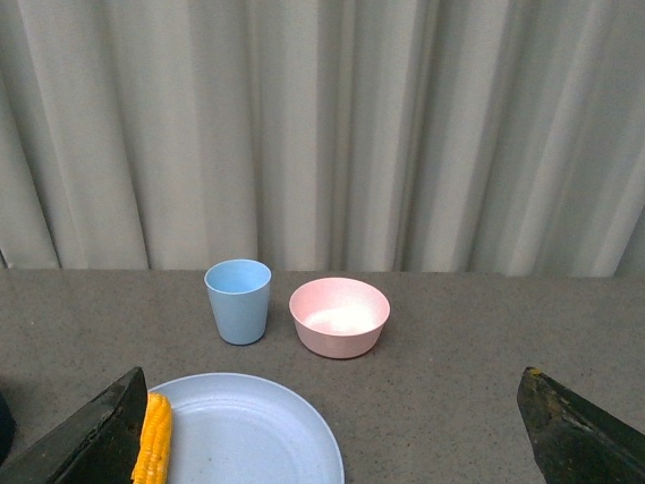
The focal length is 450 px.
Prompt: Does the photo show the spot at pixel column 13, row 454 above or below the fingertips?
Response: below

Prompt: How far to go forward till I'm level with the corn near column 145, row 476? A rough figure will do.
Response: 0.15 meters

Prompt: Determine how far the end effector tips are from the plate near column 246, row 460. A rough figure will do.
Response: 0.34 meters

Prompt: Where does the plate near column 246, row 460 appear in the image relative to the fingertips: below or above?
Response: below

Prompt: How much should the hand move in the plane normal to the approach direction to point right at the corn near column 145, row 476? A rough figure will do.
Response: left: 0.12 meters, down: 0.24 meters

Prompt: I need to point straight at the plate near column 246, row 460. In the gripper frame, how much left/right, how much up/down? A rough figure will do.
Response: left: 0.04 meters, down: 0.27 meters

